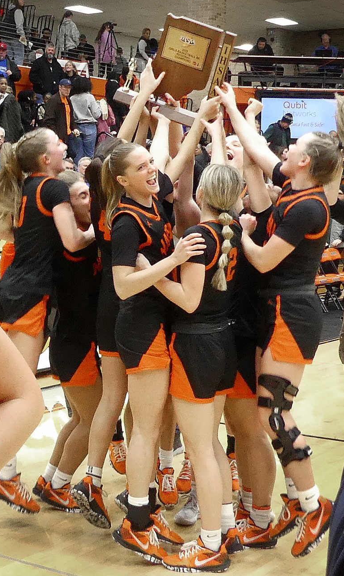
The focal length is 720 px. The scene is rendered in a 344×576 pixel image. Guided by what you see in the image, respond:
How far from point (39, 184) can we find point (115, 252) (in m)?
0.74

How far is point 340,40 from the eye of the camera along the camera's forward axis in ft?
70.1

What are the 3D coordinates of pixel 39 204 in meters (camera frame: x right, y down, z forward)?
(-0.62, -0.39, 3.35)

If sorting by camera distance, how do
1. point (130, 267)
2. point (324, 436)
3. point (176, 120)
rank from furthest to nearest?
point (324, 436) > point (176, 120) > point (130, 267)

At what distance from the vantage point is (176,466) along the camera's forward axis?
4.12 meters

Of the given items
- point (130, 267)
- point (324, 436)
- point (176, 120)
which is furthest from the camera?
point (324, 436)

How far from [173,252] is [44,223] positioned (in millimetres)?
888

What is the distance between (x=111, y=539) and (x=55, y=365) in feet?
2.78

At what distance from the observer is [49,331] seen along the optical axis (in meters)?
3.48

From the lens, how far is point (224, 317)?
2.97 metres

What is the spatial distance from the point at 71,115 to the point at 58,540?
933 centimetres

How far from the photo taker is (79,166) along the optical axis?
5.27 meters

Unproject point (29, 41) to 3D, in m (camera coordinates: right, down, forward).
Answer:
(-3.33, -5.77, 16.85)

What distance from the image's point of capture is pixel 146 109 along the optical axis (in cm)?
346

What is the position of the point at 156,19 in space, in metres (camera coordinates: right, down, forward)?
(-0.43, -7.63, 20.57)

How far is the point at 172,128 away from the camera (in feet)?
11.6

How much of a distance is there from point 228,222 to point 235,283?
0.38 metres

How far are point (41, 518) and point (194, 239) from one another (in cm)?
165

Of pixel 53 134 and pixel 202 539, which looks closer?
pixel 202 539

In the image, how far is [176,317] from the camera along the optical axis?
2.94 m

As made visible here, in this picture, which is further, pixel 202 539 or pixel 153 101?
pixel 153 101

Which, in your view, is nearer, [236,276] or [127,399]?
[236,276]

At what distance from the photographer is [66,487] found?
3.53 metres
